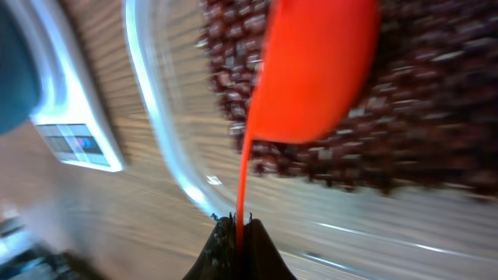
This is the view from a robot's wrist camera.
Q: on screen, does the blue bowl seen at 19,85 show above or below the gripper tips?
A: Above
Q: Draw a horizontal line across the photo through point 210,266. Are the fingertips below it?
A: No
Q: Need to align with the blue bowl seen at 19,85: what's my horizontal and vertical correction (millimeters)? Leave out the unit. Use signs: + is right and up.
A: (-198, +23)
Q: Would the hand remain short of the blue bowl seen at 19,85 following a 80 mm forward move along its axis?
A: Yes
